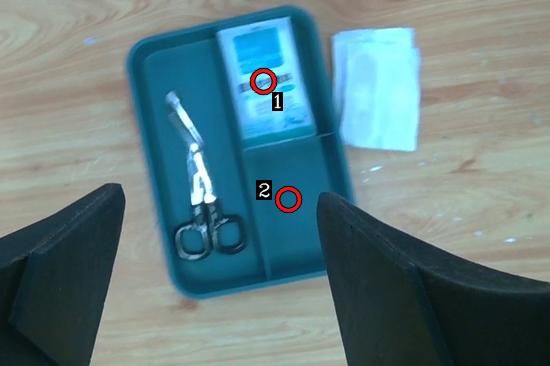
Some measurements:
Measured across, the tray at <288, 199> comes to 157 millimeters.
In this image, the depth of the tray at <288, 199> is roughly 341 millimeters.
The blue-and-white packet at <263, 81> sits 331 millimeters from the camera.
